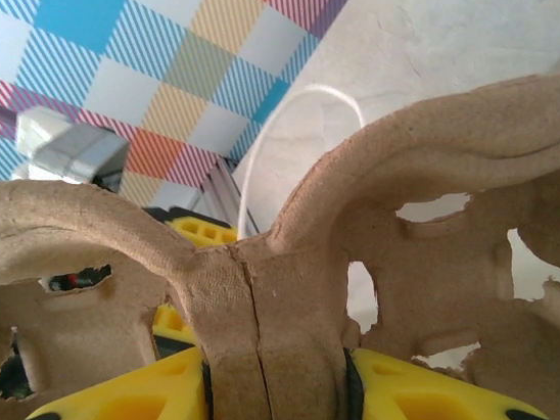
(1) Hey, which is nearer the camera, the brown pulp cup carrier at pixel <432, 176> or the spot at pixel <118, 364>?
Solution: brown pulp cup carrier at pixel <432, 176>
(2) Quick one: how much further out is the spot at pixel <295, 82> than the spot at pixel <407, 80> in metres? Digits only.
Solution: 0.157
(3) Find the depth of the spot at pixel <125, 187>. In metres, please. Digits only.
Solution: 0.711
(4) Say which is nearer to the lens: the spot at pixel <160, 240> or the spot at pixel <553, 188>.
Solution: spot at pixel <160, 240>
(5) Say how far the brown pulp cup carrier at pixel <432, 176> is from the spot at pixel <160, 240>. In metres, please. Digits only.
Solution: 0.053
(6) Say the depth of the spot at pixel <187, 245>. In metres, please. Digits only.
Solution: 0.073
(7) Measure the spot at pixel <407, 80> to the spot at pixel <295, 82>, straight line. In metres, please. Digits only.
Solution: 0.205
